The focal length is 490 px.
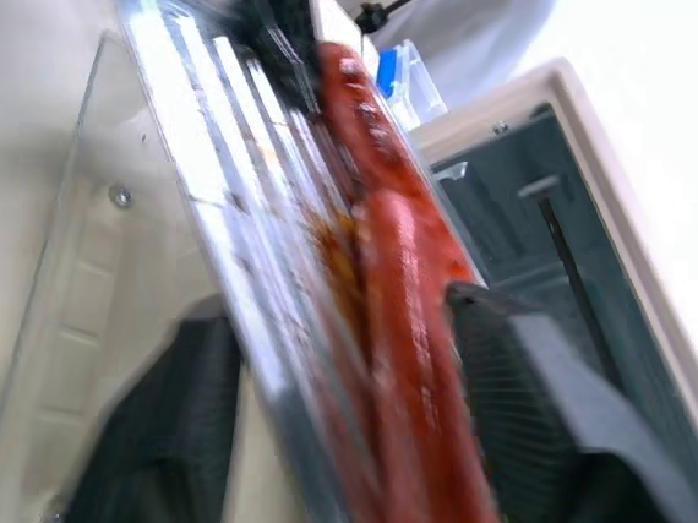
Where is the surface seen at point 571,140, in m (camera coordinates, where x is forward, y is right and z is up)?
(0.233, 0.106, 0.058)

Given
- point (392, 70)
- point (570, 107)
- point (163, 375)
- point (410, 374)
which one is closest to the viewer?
point (163, 375)

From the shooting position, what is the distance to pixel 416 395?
0.098 m

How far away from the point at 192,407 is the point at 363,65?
14.1 centimetres

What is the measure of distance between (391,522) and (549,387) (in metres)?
0.043

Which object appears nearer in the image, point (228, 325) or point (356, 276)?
point (228, 325)

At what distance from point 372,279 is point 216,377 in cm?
5.5

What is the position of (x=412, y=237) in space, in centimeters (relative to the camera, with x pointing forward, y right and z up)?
(12.8, 1.6, 0.6)

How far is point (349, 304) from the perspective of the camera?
120 millimetres

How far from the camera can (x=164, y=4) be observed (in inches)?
4.64

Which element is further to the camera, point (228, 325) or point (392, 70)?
point (392, 70)

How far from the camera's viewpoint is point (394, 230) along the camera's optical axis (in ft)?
0.407

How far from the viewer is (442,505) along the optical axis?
0.087 metres

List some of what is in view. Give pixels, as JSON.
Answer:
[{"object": "open door", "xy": [58, 298]}]

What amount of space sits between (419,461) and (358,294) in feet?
0.147

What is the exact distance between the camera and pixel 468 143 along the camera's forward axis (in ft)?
0.885

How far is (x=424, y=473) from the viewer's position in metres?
0.090

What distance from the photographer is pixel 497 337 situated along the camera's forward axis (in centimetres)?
7.5
